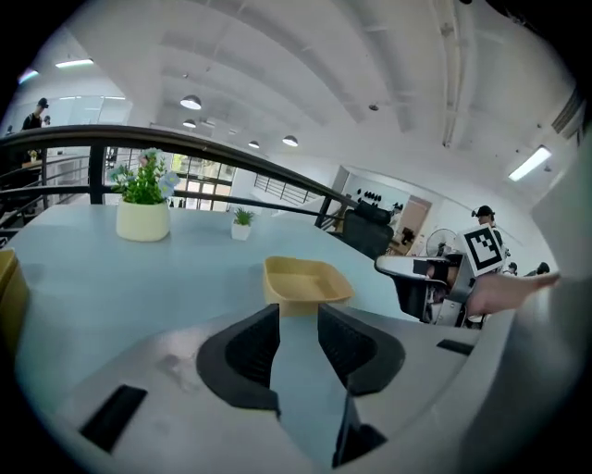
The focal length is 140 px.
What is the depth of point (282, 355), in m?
0.138
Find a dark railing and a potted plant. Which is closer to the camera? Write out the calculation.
Dark railing: pixel (255, 163), depth: about 60.9 cm
Potted plant: pixel (243, 218), depth: about 35.8 cm
Compare the depths: 35.8 < 60.9
Answer: potted plant
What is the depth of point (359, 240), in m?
1.218
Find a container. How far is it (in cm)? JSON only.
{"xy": [294, 283], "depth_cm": 27.2}
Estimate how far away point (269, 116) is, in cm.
406.3
